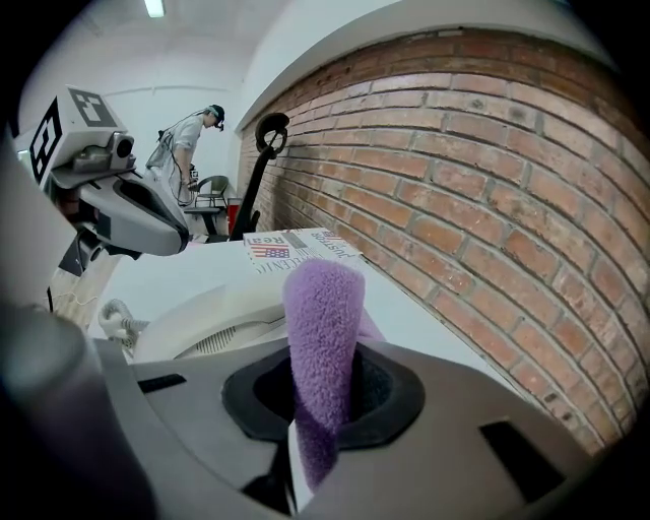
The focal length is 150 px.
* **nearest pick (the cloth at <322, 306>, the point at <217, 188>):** The cloth at <322, 306>
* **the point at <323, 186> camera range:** 54.1 centimeters
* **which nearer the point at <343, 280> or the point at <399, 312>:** The point at <343, 280>
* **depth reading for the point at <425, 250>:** 30.3 centimeters
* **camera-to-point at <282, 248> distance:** 32.5 centimeters
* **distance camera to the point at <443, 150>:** 23.1 centimeters
